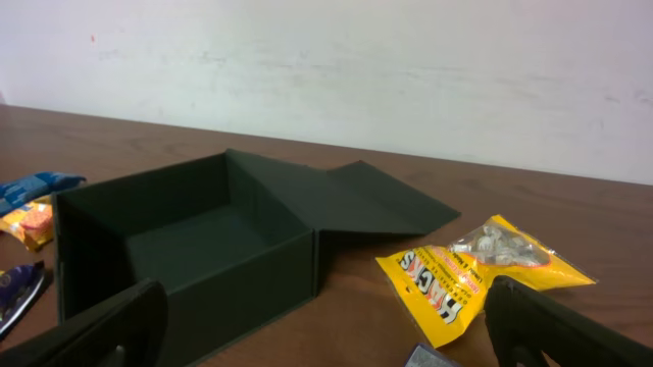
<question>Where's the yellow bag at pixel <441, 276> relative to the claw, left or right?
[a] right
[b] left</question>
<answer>a</answer>
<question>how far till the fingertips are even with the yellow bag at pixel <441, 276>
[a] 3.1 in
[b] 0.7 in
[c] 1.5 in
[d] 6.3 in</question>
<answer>d</answer>
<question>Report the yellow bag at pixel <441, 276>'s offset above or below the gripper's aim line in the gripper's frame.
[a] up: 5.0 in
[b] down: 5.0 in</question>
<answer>b</answer>
